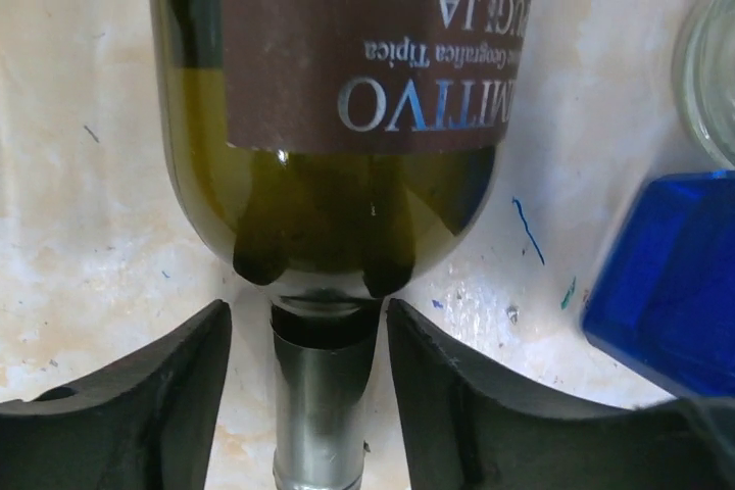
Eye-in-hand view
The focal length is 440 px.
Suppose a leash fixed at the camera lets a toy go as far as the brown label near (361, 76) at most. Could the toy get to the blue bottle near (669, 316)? no
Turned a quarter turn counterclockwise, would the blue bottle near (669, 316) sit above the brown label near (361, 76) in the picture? yes
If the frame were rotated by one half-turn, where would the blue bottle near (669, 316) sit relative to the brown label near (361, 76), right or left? left
